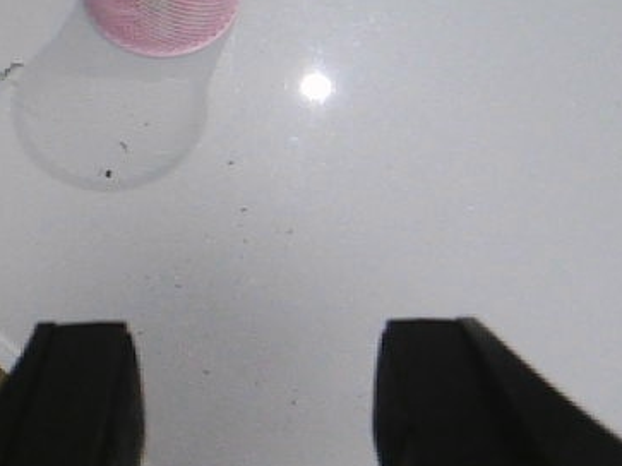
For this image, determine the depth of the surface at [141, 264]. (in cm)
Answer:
Somewhere near 37.5 centimetres.
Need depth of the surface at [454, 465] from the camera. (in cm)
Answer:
It's about 9.3 centimetres away.
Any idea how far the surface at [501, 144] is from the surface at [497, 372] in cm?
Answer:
About 33.7 centimetres apart.
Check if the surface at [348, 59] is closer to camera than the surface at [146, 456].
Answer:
no
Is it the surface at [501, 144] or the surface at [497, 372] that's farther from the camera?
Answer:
The surface at [501, 144].
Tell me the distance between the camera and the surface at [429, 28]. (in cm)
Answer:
It's roughly 44.5 centimetres from the lens.
